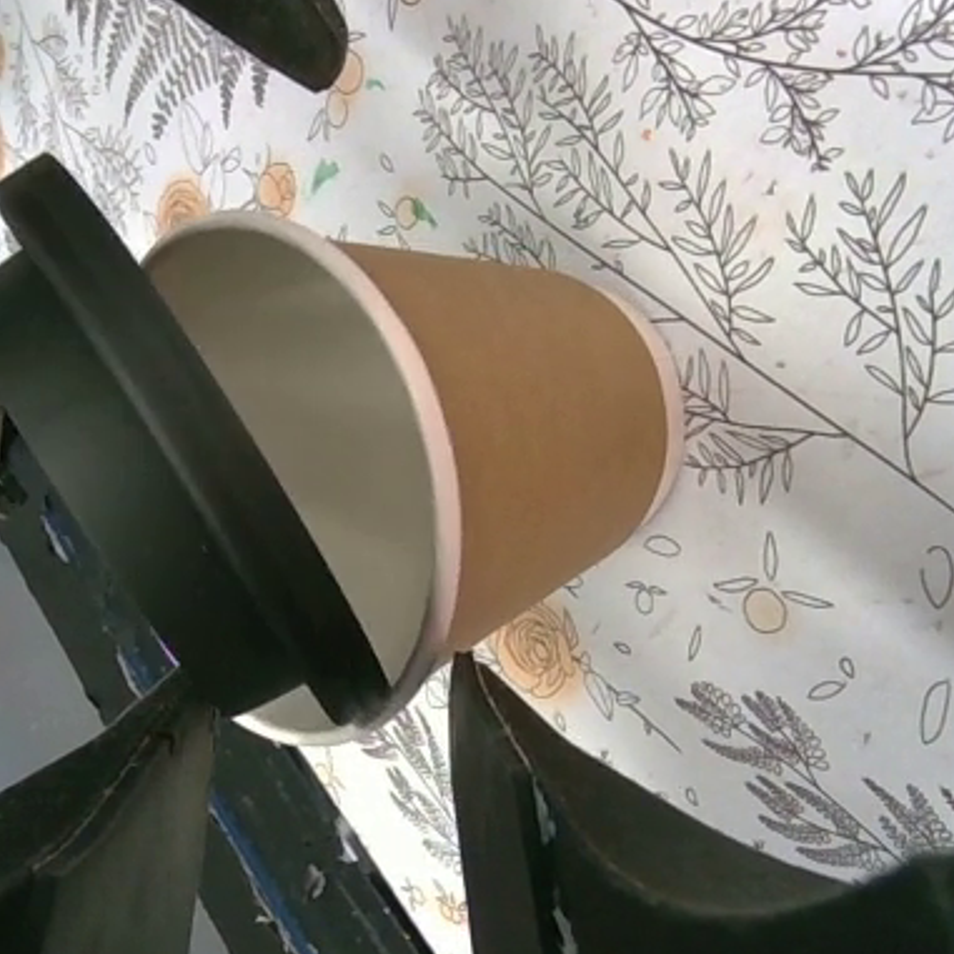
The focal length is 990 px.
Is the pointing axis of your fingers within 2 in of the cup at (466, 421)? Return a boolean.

True

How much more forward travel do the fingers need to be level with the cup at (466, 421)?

About 2.1 cm

